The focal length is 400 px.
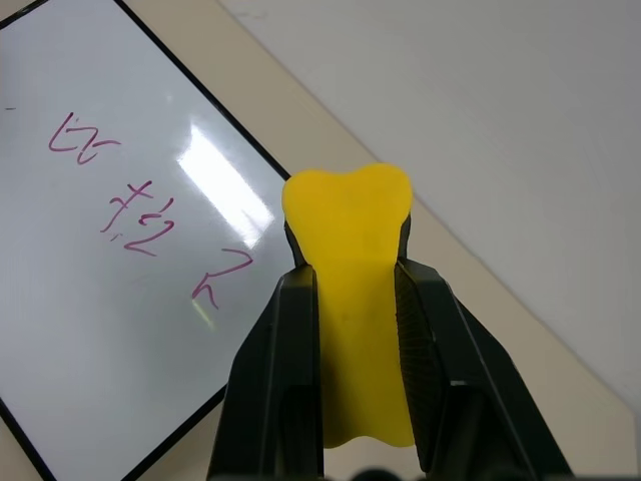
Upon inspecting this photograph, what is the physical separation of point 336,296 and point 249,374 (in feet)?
0.117

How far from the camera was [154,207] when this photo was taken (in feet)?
0.997

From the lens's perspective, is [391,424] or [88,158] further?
[88,158]

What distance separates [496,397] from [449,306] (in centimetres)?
1.7

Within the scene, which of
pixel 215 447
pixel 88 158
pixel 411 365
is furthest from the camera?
pixel 88 158

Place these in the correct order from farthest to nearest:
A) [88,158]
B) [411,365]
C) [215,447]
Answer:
[88,158]
[411,365]
[215,447]

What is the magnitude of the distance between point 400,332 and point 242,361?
40 mm

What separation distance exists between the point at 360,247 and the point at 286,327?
0.038 metres

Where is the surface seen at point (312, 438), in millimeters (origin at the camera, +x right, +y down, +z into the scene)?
(0, 32, 64)

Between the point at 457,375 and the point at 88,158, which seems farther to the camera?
the point at 88,158

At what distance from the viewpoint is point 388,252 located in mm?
101

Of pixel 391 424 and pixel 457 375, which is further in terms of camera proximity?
pixel 391 424

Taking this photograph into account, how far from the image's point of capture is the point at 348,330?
91mm

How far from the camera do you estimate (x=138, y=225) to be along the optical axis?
0.977 ft

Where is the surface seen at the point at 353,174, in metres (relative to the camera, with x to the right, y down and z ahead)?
(0.011, -0.019, 0.113)

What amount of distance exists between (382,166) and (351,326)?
49 mm

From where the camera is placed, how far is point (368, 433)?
87 millimetres

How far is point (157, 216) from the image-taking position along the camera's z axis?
0.992 ft

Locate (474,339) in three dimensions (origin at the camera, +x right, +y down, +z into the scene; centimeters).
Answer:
(2.7, 1.7, 6.7)

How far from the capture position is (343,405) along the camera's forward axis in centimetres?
8.5

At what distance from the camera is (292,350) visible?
6.6 centimetres

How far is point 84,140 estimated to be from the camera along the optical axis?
309 millimetres
